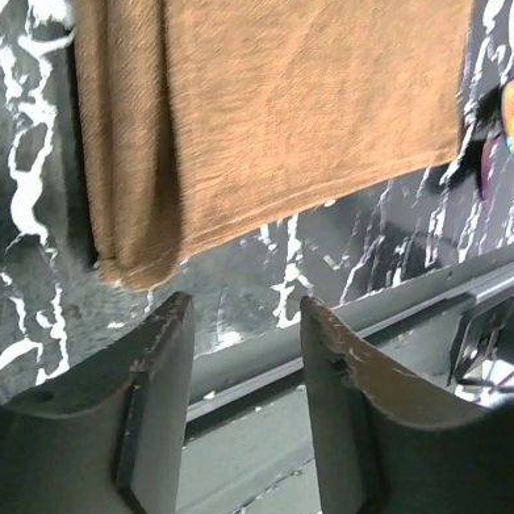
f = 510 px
fingertip plane to the fabric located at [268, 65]: 9 centimetres
